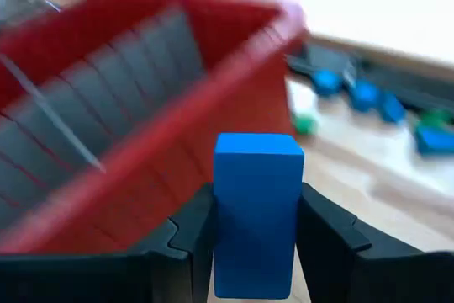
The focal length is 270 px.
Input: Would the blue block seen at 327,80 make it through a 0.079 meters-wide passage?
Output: Yes.
